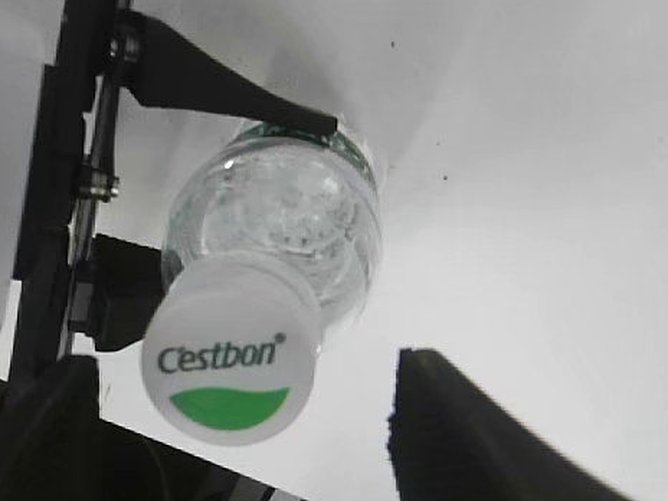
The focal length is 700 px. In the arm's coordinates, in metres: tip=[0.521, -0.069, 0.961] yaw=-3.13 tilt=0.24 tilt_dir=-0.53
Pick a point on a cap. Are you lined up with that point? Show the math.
Cap: pixel (229, 370)
Where the gripper would land: (249, 402)
Error right in the picture ≈ -0.004 m
Error up in the picture ≈ 0.005 m
Picture right, in the arm's axes = (cos(yaw), sin(yaw)) = (cos(-3.13), sin(-3.13)) = (-1.000, -0.012)
Picture up, in the arm's axes = (-sin(yaw), cos(yaw)) = (0.012, -1.000)
Move = error right · picture right + error up · picture up = -0.004 · (-1.000, -0.012) + 0.005 · (0.012, -1.000) = (0.004, -0.005) m
Goal = tip + move = (0.521, -0.069) + (0.004, -0.005) = (0.525, -0.074) m
Length of the move = √(0.004² + (-0.005)²) = 0.006 m
Lined up (within 0.02 m)? 0.006 < 0.02, so yes
